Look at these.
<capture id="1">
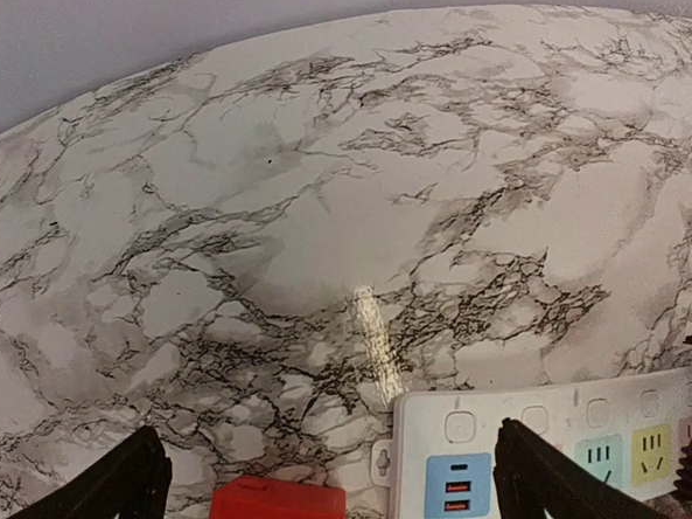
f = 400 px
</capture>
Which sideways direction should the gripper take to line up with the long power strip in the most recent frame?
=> Right.
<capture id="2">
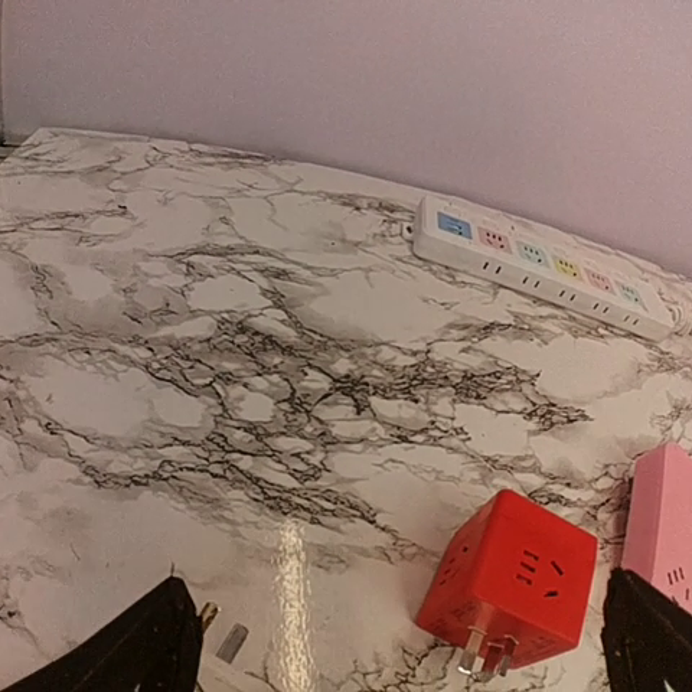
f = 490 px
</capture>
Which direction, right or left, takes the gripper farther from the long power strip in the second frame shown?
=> Left.
